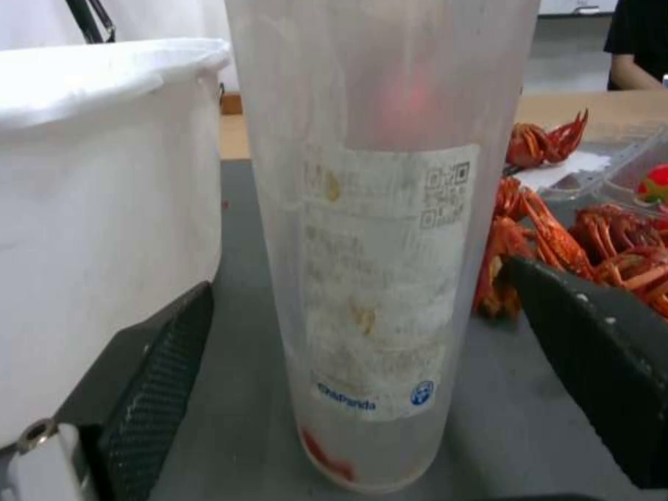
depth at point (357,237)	7.2 centimeters.
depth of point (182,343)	9.8 centimeters.
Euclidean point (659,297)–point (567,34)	289.5 centimeters.
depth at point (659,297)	14.9 centimeters.
